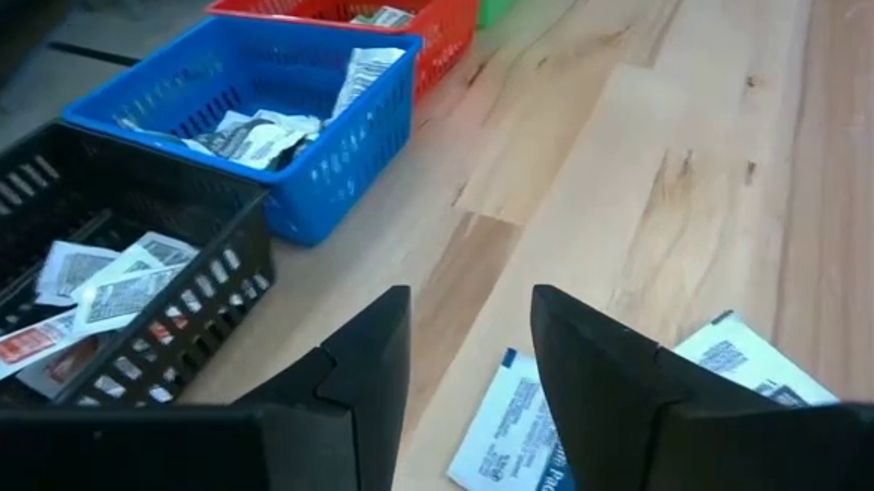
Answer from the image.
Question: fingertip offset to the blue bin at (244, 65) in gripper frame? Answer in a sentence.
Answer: It needs 13.1 cm left, 4.7 cm up and 23.2 cm forward.

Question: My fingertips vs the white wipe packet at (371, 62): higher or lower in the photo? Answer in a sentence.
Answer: The fingertips are lower in the photo.

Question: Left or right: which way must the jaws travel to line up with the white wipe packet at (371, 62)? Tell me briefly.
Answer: Left, I think.

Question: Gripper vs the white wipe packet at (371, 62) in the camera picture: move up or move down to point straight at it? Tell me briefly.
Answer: Needs to go up.

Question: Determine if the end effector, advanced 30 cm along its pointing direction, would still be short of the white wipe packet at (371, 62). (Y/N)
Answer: N.

